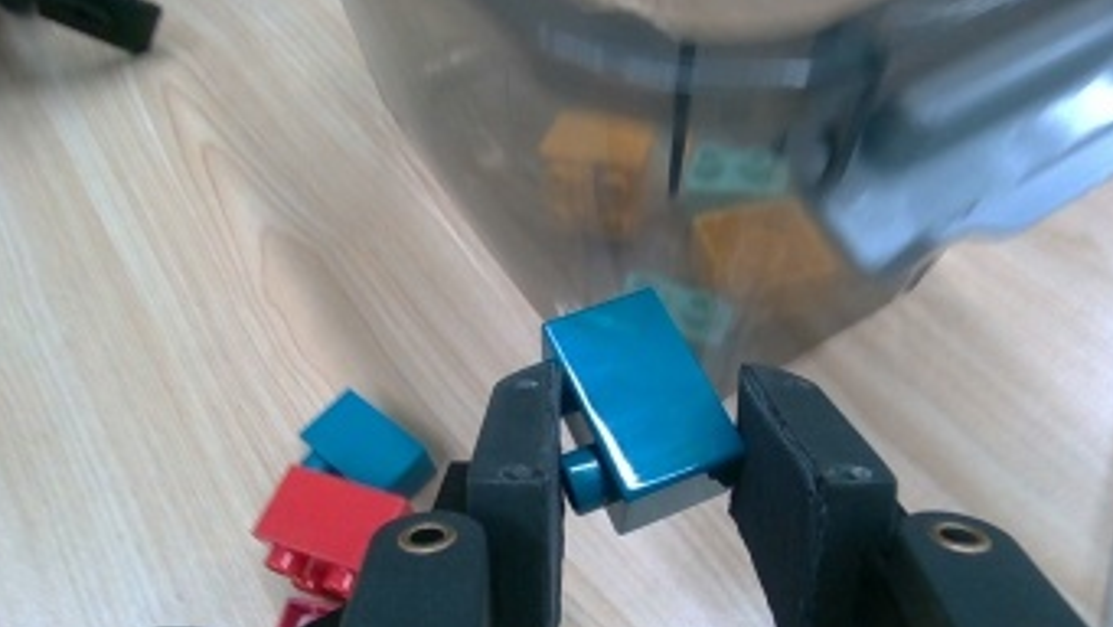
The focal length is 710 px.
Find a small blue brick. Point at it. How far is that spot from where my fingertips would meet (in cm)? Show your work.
Where the fingertips would meet: at (648, 422), depth ≈ 11.2 cm
Small blue brick: at (367, 449), depth ≈ 19.0 cm
Ahead = object depth - fingertip depth = 19.0 - 11.2 = 7.8 cm
Right of the fingertips ≈ -6.9 cm
Down from the fingertips ≈ 1.2 cm
Distance = √(ahead² + right² + down²) = √(7.8² + (-6.9)² + 1.2²) = 10.5 cm
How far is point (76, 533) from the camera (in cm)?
19.5
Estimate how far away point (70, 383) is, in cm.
22.2
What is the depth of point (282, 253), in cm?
24.8
